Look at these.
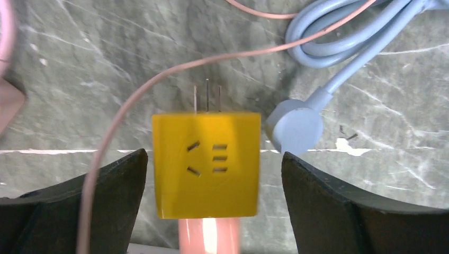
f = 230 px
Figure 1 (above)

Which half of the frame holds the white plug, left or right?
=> right
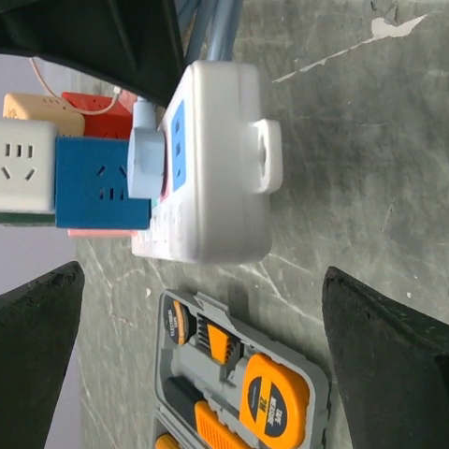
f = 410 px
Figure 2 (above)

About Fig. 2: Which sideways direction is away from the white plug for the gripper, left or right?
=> right
